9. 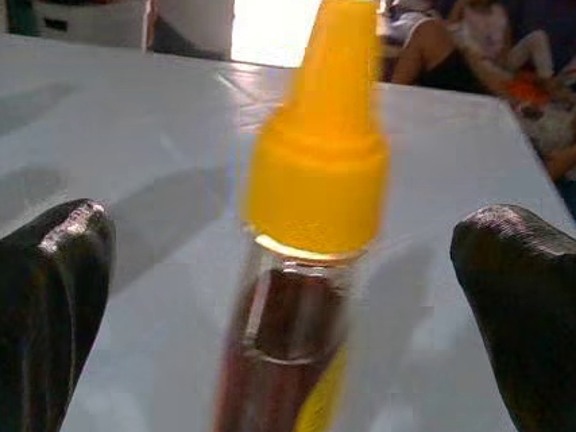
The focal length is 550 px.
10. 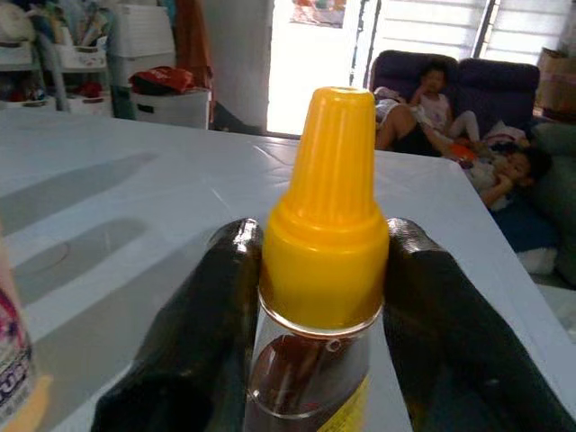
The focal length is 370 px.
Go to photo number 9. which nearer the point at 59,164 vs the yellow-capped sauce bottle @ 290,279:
the yellow-capped sauce bottle @ 290,279
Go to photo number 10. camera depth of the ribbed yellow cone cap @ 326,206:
0.071 m
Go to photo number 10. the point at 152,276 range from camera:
0.273 m
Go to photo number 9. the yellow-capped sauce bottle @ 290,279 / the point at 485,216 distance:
0.041 m
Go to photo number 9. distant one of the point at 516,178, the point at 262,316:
the point at 516,178
